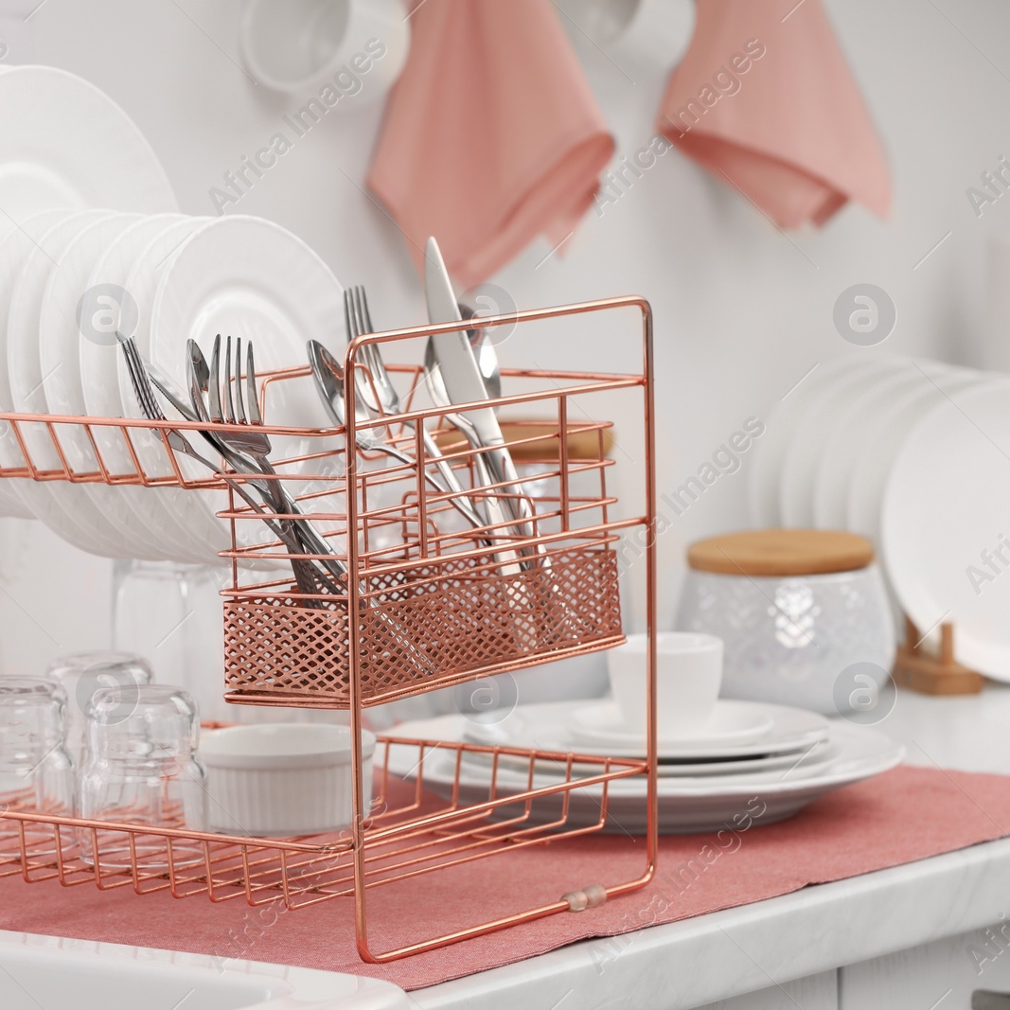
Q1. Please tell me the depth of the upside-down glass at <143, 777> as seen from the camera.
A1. roughly 141 cm

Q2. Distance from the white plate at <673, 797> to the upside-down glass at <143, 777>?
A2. roughly 28 cm

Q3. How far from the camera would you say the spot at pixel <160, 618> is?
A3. roughly 166 cm

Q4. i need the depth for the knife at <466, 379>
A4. roughly 139 cm

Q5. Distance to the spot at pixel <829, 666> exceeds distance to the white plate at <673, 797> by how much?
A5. roughly 39 cm

